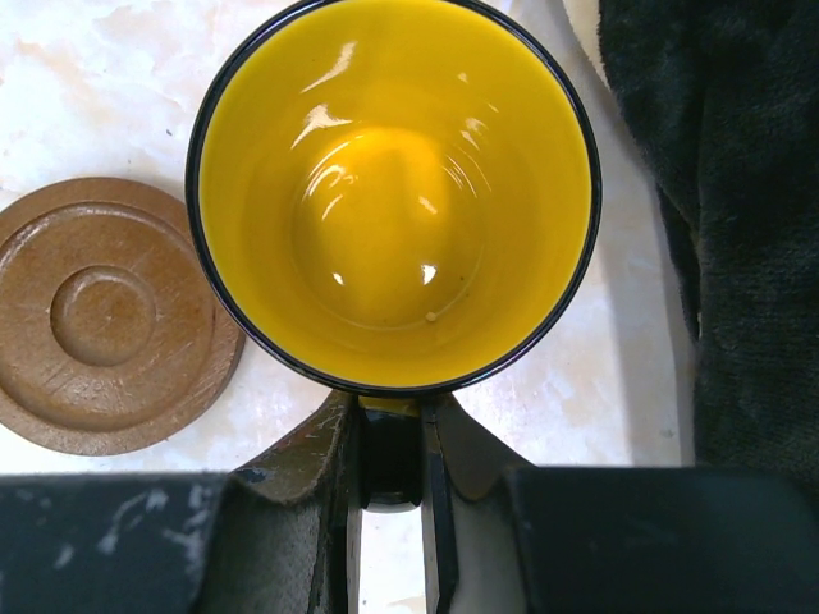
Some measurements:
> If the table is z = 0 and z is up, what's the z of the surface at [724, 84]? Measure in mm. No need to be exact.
70 mm
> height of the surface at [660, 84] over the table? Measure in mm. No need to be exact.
44 mm
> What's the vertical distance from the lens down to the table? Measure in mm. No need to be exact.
215 mm
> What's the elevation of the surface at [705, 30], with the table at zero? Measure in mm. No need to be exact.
68 mm
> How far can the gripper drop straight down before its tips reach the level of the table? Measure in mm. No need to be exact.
66 mm
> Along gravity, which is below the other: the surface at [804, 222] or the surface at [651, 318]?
the surface at [651, 318]
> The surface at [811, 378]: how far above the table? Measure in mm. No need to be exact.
81 mm
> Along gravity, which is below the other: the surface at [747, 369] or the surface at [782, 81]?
the surface at [747, 369]
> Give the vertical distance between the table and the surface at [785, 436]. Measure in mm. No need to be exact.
65 mm
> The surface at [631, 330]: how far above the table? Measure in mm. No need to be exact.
0 mm
